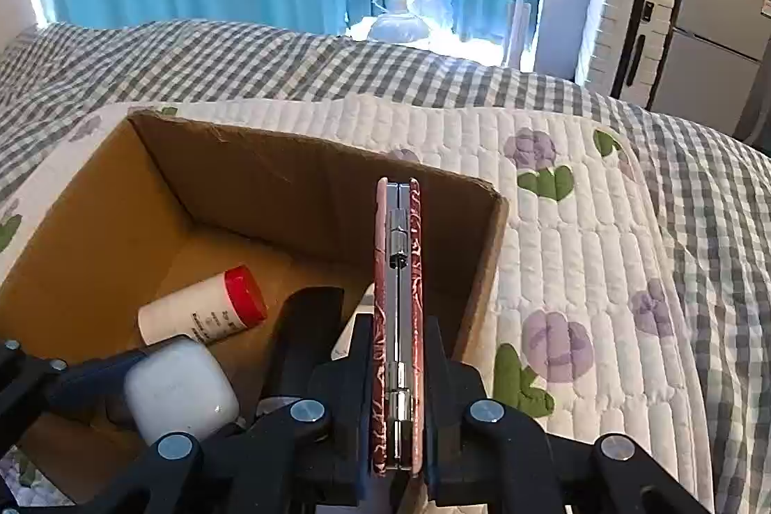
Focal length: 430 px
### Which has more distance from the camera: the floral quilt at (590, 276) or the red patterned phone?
The floral quilt is further away.

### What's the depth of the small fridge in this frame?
111cm or so.

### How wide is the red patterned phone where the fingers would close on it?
1cm

